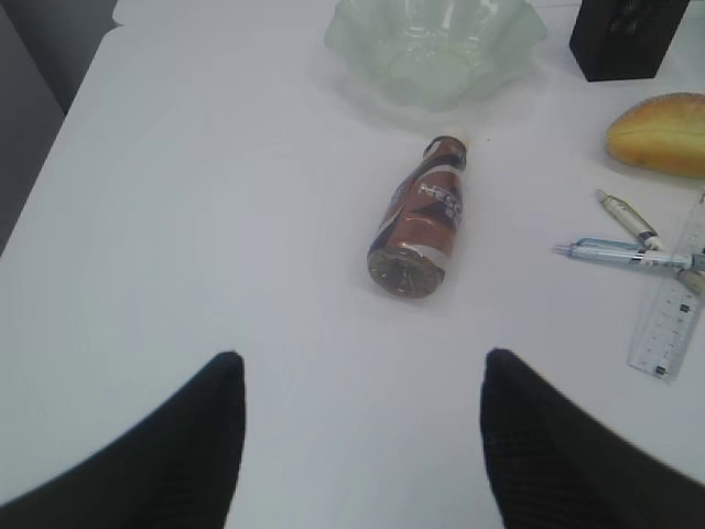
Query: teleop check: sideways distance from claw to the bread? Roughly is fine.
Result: 10 inches right
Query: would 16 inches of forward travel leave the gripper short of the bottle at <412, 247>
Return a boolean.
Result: false
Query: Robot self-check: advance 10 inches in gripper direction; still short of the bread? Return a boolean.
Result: true
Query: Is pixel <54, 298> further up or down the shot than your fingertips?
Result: up
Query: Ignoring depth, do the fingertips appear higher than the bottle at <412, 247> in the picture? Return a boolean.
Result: false
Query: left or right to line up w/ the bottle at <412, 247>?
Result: right
